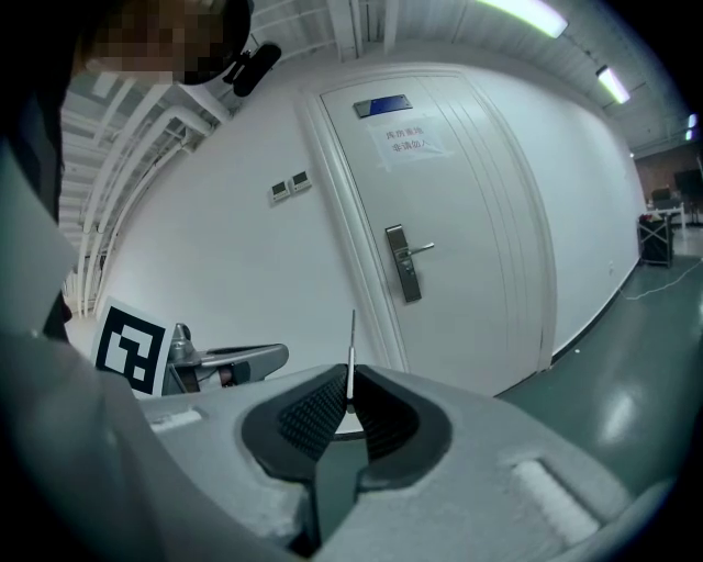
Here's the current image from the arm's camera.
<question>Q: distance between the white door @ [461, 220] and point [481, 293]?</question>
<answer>34.6 cm.</answer>
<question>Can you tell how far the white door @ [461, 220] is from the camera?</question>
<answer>62.5 cm.</answer>
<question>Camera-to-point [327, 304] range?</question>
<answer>71.9 cm.</answer>
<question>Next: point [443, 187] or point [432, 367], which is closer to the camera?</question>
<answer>Point [443, 187].</answer>
